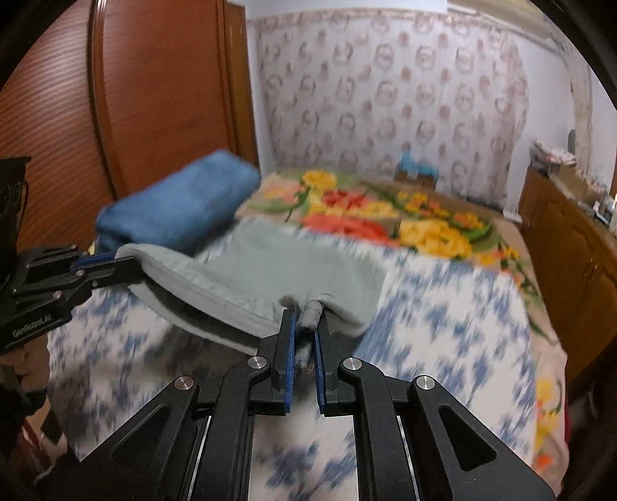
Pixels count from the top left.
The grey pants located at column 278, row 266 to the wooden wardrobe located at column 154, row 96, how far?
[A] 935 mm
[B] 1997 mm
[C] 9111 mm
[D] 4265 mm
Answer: A
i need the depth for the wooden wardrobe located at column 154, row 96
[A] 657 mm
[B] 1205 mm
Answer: A
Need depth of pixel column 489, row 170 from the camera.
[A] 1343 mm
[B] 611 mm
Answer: A
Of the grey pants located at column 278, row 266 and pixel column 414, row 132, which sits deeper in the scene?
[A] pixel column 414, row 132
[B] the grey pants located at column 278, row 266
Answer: A
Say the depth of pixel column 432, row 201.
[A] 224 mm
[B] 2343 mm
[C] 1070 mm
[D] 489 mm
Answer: C
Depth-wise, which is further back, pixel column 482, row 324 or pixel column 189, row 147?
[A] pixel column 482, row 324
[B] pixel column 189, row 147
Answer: B
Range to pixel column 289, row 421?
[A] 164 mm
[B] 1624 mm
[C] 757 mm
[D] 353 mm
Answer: A
